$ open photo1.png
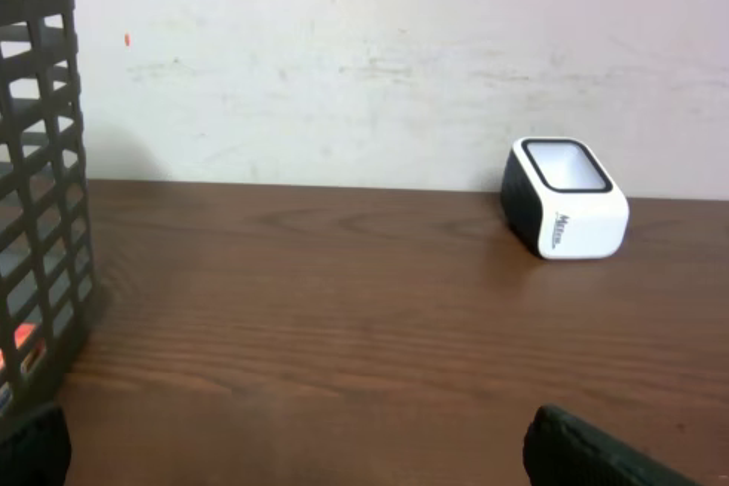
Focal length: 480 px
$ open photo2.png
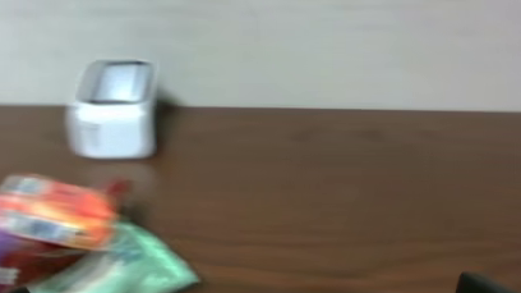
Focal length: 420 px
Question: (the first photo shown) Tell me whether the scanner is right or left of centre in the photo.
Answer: right

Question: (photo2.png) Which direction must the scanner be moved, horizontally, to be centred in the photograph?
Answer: right

